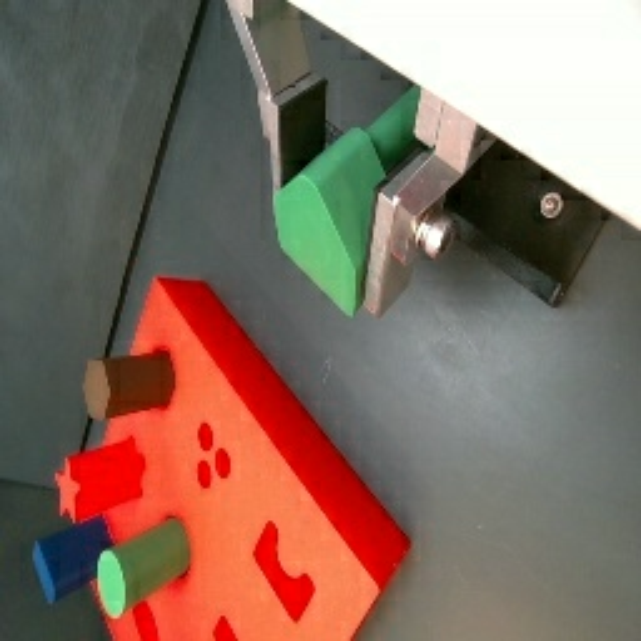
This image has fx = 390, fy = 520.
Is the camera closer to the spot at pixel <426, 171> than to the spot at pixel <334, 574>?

yes

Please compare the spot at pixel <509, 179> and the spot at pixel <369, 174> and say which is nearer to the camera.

the spot at pixel <369, 174>

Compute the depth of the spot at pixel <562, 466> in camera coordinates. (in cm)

approx. 20 cm

